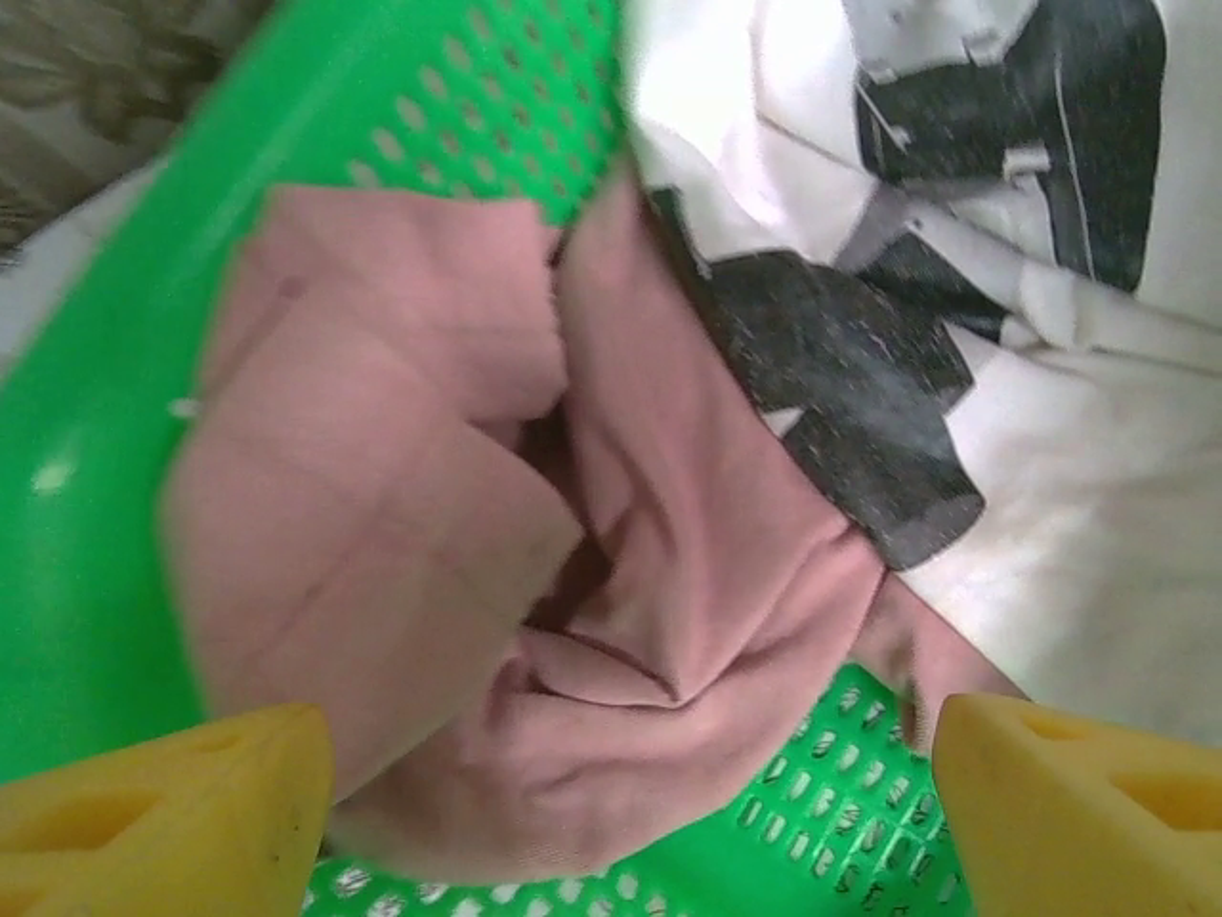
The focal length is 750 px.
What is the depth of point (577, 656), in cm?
17.0
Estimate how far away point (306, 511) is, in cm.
11.7
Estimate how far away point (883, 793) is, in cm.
17.7
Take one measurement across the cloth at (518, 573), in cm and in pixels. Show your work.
Actual size ≈ 14.7 cm
Opposite edges: (260, 227), (699, 814)
Size in the image = √((699 − 260)² + (814 − 227)²) = 733 px
